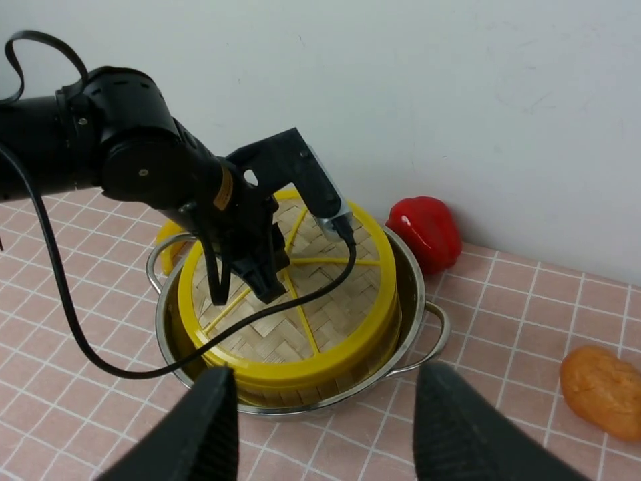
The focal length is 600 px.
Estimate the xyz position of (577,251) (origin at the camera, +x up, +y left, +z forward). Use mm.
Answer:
(-13, -288, 693)

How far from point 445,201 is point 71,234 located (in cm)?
51.2

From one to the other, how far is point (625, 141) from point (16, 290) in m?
0.722

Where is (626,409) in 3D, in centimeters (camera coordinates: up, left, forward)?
(-14.3, -25.8, 51.9)

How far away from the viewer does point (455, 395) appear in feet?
0.326

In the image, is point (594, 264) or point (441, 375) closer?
point (441, 375)

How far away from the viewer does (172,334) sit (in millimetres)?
619

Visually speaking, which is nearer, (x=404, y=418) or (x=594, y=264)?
(x=404, y=418)

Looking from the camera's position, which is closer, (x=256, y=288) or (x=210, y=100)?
(x=256, y=288)

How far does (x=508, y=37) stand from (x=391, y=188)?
0.243 meters

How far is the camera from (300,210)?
66.4 cm

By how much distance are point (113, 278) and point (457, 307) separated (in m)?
0.428

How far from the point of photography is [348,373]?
561 mm

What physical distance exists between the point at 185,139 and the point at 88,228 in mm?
515

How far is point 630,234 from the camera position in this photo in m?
0.647

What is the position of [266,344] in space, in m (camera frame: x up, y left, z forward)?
(-0.097, 0.051, 0.563)

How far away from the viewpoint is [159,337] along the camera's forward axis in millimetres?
598

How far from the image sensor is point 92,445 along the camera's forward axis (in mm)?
605

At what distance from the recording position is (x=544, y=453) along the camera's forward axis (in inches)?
3.25

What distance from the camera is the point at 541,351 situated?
0.629 meters

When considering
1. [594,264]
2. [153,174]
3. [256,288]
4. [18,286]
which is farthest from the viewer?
[18,286]

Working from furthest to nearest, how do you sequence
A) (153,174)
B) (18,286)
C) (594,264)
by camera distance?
(18,286), (594,264), (153,174)

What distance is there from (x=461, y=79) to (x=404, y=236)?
0.597ft
